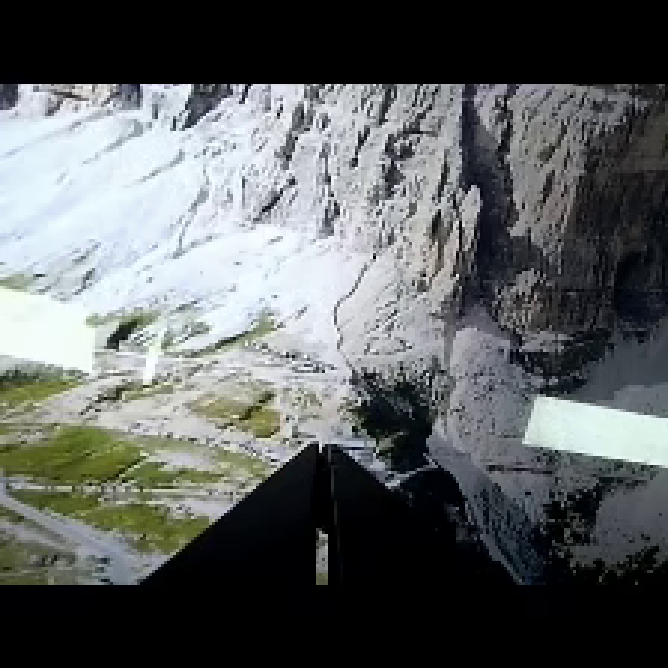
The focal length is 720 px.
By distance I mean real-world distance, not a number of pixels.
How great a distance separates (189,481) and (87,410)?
0.073 m

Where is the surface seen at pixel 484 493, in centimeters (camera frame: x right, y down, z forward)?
(11.5, 9.7, 47.3)

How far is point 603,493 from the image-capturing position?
49.4 centimetres

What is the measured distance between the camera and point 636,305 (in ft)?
1.537

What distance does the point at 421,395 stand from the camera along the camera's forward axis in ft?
1.465

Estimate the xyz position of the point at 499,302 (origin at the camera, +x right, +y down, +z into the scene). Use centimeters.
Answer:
(11.8, -2.8, 44.5)

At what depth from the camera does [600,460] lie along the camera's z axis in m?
0.488

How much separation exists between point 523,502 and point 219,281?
253 mm

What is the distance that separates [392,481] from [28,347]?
0.761ft

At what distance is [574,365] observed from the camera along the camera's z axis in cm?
46.7

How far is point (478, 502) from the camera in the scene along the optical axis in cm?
47.4

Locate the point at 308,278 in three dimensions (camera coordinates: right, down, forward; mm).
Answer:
(-1, -40, 413)

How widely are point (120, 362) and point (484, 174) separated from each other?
0.782ft

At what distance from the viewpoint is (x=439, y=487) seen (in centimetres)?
46.5

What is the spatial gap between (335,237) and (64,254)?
149 millimetres

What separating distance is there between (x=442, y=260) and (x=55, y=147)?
226 millimetres

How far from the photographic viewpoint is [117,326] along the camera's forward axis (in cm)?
39.3

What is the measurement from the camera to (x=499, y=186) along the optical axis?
1.410 ft
